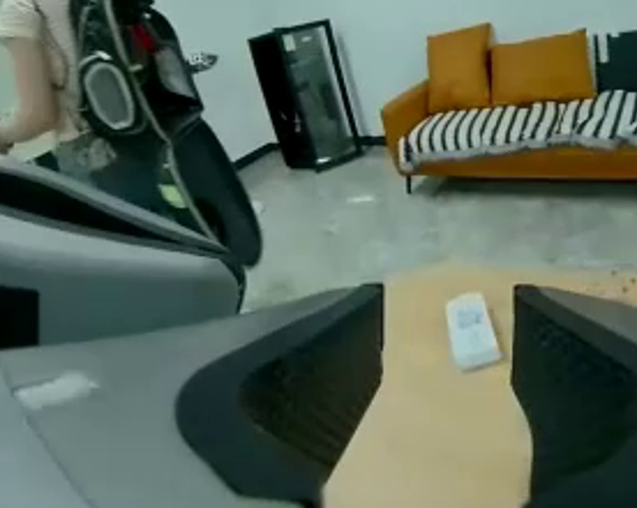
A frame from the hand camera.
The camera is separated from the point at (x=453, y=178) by 186.5 cm.
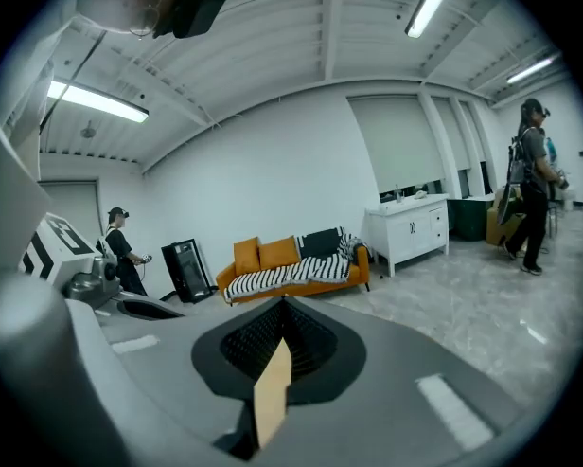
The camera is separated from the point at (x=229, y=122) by 181.9 cm.
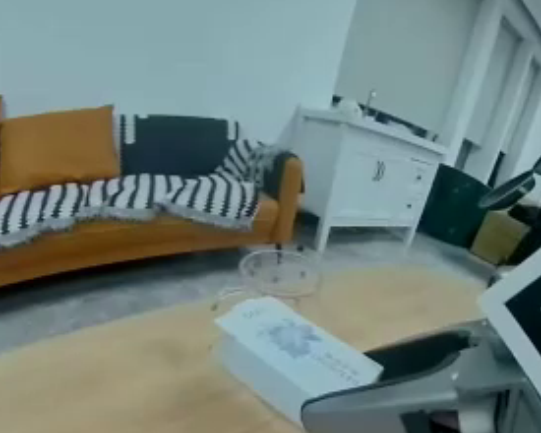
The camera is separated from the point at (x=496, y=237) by 226.3 cm.
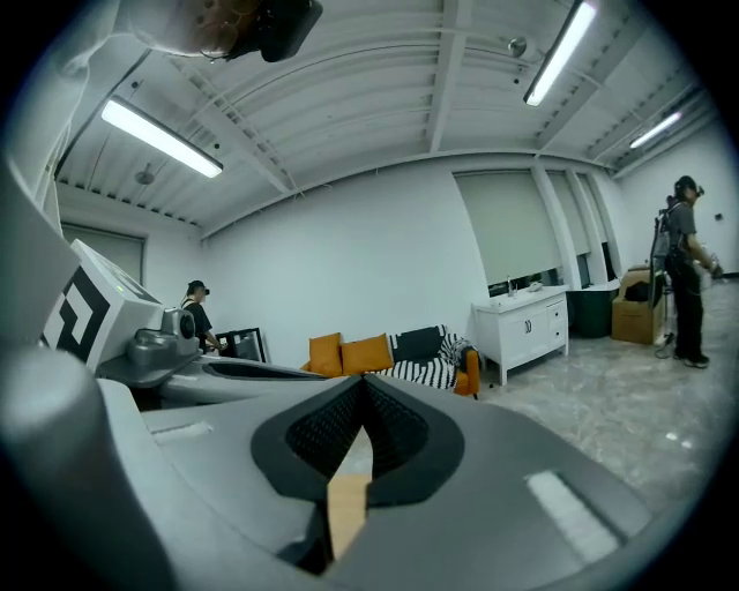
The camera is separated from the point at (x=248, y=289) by 227.5 cm.
